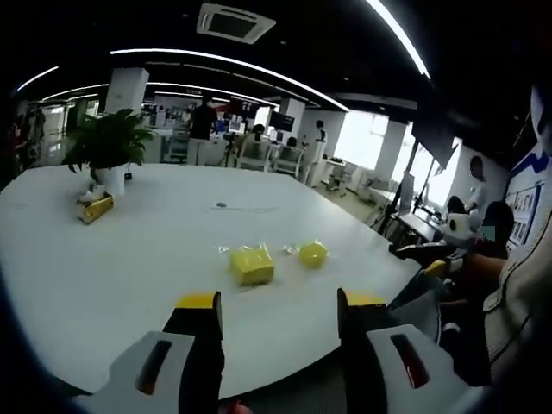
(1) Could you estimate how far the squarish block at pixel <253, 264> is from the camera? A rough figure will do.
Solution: 382 millimetres
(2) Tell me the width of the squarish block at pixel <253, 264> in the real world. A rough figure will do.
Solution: 100 millimetres
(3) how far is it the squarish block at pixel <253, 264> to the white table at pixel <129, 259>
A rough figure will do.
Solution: 297 millimetres
